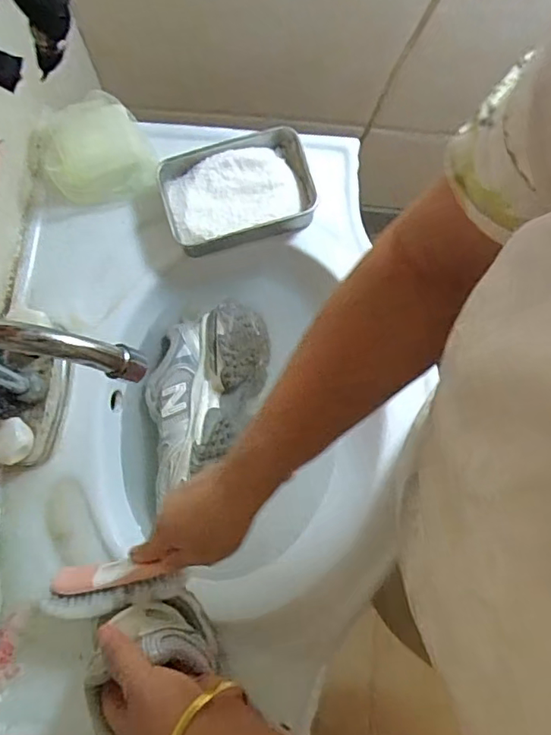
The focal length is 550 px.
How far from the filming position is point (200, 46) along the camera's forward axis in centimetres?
70.1

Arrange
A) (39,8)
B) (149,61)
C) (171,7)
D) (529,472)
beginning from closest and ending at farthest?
(529,472) → (39,8) → (171,7) → (149,61)

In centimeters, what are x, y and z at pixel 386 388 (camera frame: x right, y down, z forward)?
(7.1, 1.3, 35.4)

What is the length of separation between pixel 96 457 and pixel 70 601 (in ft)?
0.454

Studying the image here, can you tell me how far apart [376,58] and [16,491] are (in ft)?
2.120

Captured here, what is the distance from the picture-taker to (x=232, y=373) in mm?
550

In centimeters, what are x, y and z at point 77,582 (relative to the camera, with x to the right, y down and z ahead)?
(-16.5, 17.8, 46.0)

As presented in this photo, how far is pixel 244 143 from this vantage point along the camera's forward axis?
55.2 centimetres

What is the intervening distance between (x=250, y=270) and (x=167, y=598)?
0.325 m

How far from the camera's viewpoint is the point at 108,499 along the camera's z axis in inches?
21.30

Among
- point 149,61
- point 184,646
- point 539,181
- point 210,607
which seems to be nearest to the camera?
point 539,181

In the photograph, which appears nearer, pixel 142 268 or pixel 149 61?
pixel 142 268

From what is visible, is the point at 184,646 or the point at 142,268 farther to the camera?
the point at 142,268

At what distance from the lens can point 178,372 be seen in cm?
56.2

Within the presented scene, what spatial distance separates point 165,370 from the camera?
566 mm

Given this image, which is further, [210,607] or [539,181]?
[210,607]

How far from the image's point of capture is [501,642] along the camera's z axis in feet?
0.636

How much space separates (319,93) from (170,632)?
2.276ft

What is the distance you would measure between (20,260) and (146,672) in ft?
1.342

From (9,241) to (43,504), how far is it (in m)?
0.257

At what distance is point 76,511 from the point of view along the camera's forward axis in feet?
1.726

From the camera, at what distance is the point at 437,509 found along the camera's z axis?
0.264 meters

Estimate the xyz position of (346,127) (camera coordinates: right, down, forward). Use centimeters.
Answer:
(10.1, -34.1, 78.9)
